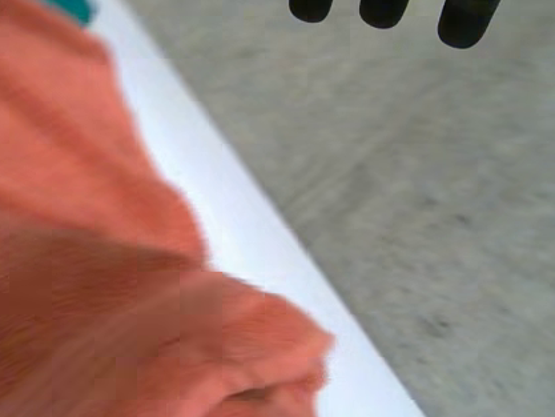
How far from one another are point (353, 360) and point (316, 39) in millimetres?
396

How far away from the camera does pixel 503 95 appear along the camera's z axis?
1.947 ft

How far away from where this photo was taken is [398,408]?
55.4 cm

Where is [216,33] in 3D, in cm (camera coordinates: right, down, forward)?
(-8.8, -24.9, 74.0)

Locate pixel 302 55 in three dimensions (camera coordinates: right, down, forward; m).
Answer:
(0.031, -0.199, 0.687)

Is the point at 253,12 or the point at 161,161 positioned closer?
the point at 161,161

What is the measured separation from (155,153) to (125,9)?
1.326 ft

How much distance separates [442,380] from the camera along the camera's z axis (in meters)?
0.604

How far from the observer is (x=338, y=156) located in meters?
0.663

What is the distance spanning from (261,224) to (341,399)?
0.223m

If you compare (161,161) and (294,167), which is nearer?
(161,161)

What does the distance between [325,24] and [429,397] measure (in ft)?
1.520

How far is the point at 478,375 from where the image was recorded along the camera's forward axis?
0.590 meters

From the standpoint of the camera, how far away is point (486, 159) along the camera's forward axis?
59.7 cm

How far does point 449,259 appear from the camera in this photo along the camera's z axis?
0.608 m

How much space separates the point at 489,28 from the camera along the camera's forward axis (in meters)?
0.602

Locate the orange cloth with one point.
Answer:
(36, 340)
